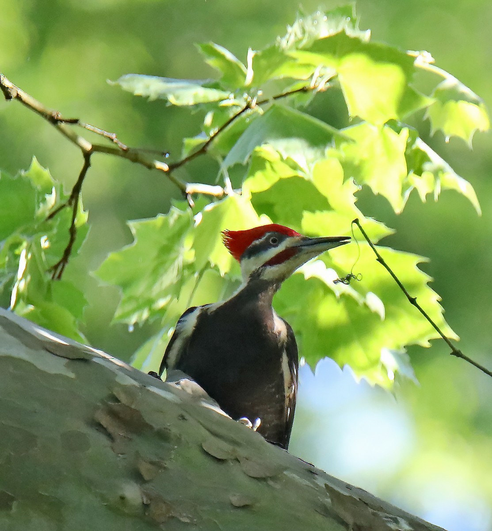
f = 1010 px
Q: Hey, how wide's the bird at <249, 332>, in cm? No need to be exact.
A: 12 cm wide.
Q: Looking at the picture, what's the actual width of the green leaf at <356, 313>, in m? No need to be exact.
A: The green leaf at <356, 313>: about 0.16 m.
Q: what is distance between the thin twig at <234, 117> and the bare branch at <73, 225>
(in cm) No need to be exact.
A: 19 cm
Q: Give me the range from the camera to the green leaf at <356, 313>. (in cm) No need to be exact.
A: Approximately 97 cm.
